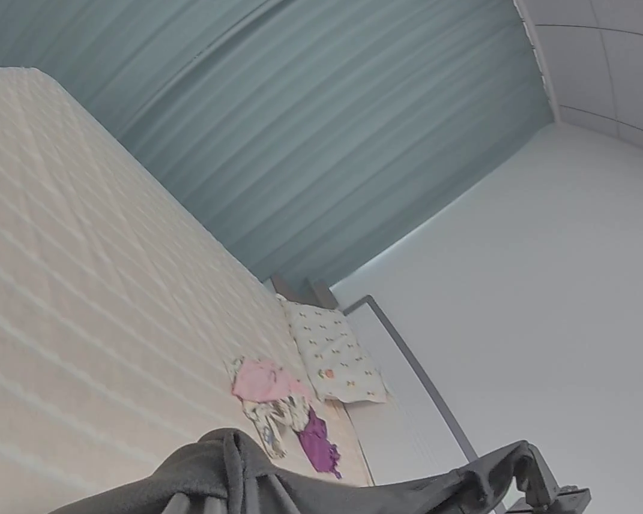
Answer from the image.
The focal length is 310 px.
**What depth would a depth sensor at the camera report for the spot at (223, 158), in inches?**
64.6 inches

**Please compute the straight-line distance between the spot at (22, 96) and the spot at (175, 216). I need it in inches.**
28.0 inches

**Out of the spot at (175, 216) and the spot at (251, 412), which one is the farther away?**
the spot at (175, 216)

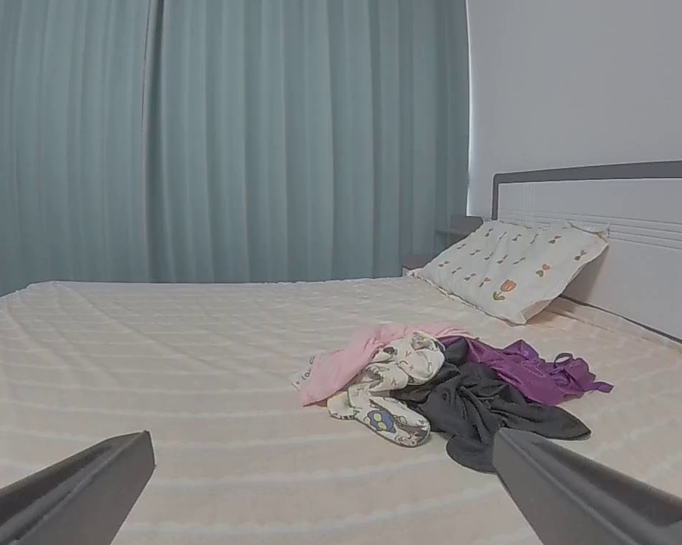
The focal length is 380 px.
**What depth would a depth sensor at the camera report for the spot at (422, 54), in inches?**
69.0 inches

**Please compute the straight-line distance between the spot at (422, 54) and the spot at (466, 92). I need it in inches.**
11.8 inches

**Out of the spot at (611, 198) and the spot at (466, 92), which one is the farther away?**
the spot at (466, 92)

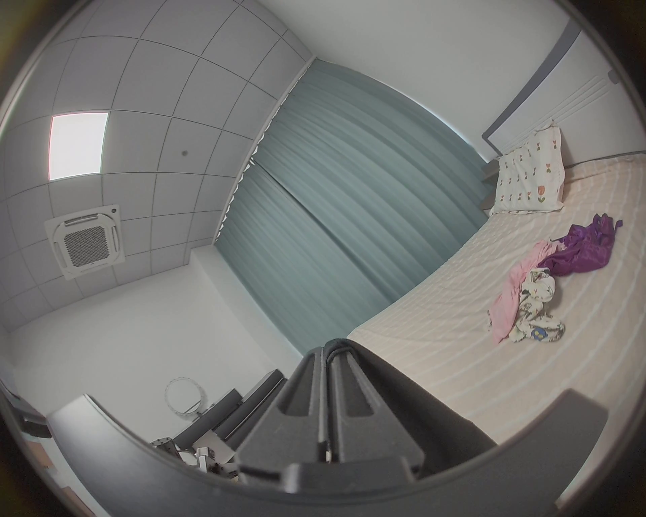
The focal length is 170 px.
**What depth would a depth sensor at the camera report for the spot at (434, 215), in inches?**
55.4 inches

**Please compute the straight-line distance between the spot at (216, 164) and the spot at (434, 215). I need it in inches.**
100.6 inches

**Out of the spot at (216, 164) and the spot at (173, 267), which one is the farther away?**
the spot at (173, 267)

